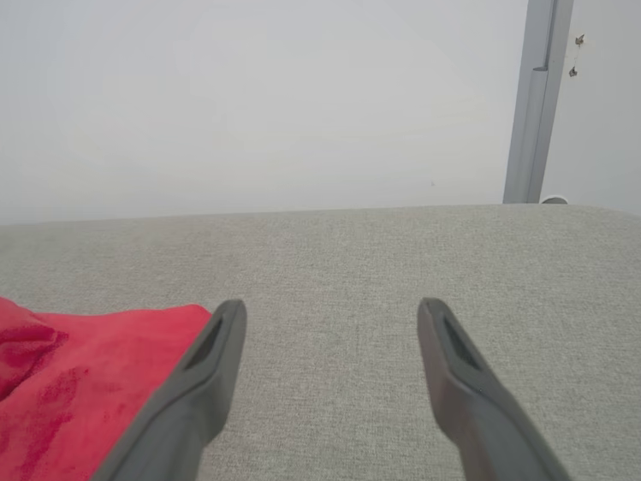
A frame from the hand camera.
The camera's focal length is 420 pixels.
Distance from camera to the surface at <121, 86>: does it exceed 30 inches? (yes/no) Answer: No
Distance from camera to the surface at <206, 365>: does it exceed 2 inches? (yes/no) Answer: Yes
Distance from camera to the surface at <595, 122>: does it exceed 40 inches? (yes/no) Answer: No
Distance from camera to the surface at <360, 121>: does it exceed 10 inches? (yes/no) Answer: Yes
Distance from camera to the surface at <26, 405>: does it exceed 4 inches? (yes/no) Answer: Yes
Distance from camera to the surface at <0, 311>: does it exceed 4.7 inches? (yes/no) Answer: Yes
